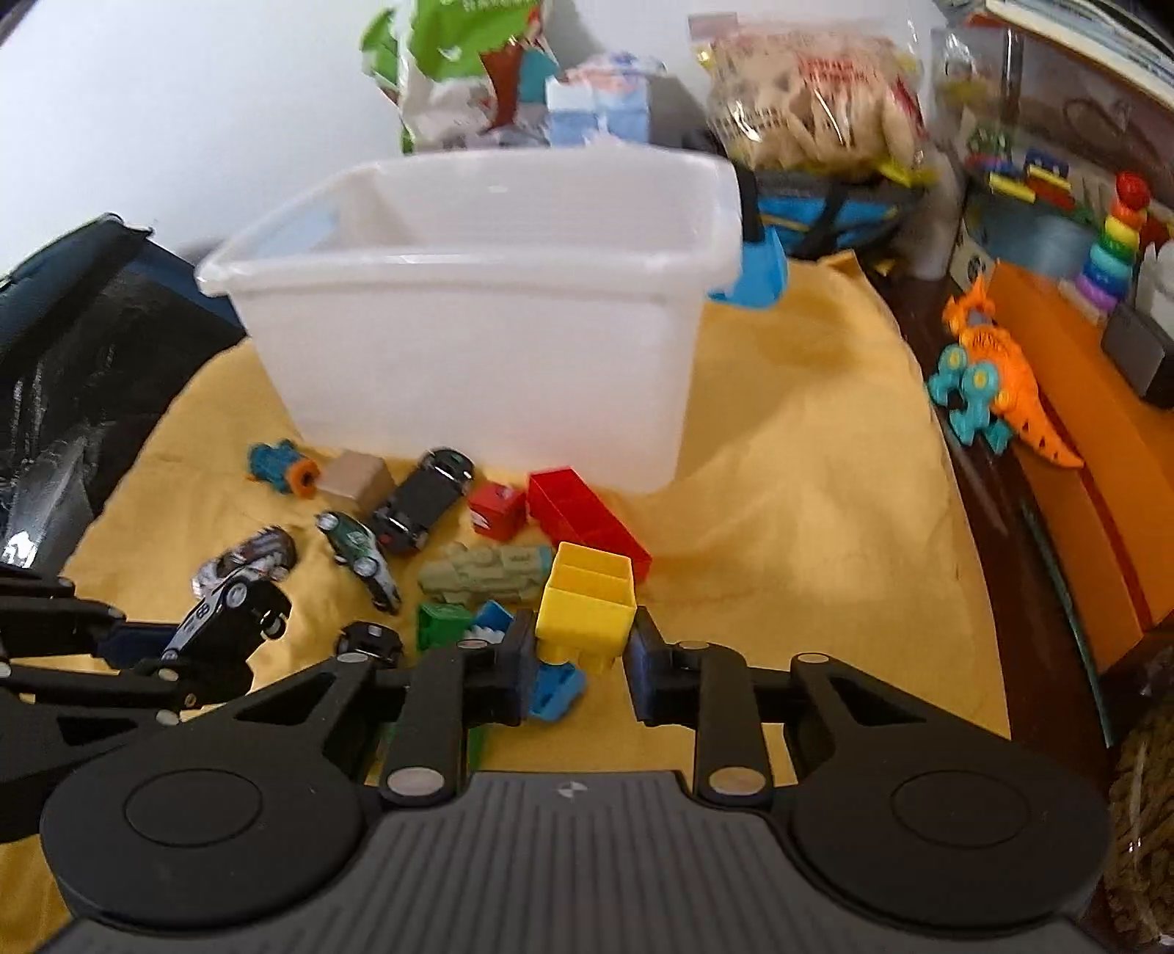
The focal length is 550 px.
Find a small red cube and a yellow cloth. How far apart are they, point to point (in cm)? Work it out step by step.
Small red cube: at (495, 505), depth ≈ 26.4 cm
Yellow cloth: at (808, 521), depth ≈ 25.0 cm
Offset across the image ≈ 15.2 cm
Depth offset = 26.4 - 25.0 = 1.4 cm
Total distance = √(offset across the image² + depth offset²) = √(15.2² + 1.4²) = 15.3 cm
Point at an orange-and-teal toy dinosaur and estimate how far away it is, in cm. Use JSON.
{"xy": [988, 369], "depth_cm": 29.0}
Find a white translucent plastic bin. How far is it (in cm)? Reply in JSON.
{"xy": [503, 306], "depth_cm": 21.4}
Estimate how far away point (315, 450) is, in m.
0.32
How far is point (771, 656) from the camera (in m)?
0.22
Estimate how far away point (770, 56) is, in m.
0.40
